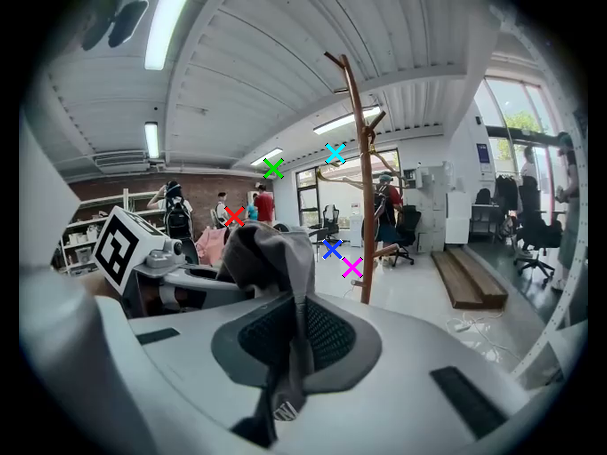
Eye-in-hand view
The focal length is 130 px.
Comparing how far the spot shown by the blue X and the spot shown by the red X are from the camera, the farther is the spot shown by the red X.
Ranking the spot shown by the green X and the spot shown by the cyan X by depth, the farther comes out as the spot shown by the green X.
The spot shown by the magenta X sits 7.7 feet from the camera.
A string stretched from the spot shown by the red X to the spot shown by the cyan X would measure 12.1 feet.
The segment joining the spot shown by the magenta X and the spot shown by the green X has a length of 14.5 feet.
